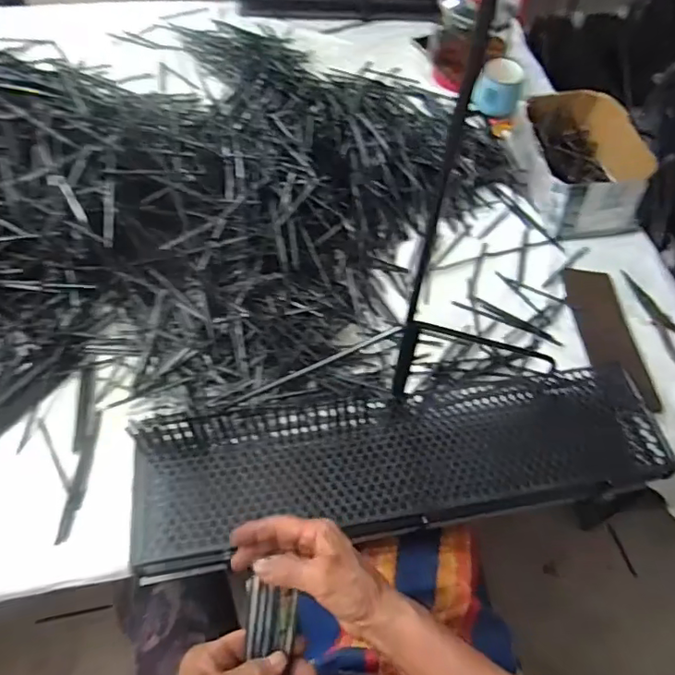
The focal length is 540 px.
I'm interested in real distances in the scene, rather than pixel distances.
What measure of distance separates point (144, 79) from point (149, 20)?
0.892 feet

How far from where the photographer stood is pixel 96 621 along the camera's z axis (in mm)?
1040

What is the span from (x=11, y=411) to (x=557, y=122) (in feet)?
3.530

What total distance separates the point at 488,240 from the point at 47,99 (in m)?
0.722

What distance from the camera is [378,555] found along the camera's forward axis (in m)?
0.633

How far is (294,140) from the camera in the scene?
91.0 centimetres

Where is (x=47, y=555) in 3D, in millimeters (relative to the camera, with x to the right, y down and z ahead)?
(-329, 247, 633)

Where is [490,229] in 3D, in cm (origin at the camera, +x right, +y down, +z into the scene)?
(27.8, -19.6, 95.6)

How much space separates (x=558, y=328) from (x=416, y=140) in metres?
0.461

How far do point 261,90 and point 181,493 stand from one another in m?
0.858

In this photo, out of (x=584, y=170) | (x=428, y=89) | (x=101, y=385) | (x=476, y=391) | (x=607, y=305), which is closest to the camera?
(x=476, y=391)

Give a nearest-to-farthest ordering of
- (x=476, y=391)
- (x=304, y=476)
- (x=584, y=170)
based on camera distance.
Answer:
(x=304, y=476), (x=476, y=391), (x=584, y=170)

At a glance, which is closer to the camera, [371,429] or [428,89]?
[371,429]

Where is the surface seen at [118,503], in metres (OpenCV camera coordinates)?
(-0.263, 0.200, 0.666)

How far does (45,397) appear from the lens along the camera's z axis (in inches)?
29.15

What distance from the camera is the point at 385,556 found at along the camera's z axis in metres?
0.629

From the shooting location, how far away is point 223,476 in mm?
609

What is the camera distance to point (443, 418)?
0.657 metres

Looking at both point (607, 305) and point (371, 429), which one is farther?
point (607, 305)

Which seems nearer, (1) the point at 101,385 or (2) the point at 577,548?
(1) the point at 101,385

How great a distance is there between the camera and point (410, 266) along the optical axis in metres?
0.902

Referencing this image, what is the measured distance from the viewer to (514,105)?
1.069 meters

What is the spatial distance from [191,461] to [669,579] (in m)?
1.527
